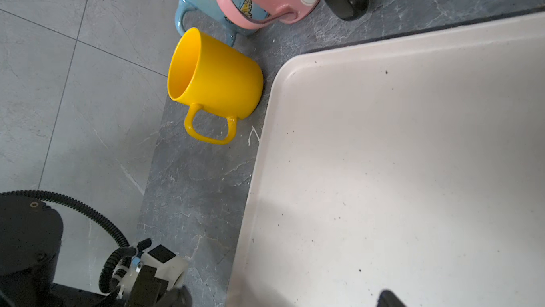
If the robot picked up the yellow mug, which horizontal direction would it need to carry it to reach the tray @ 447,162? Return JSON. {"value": "right"}
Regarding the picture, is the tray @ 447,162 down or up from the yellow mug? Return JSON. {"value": "down"}
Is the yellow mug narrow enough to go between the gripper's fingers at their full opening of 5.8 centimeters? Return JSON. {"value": false}
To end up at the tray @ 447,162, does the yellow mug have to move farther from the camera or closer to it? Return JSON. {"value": "closer"}
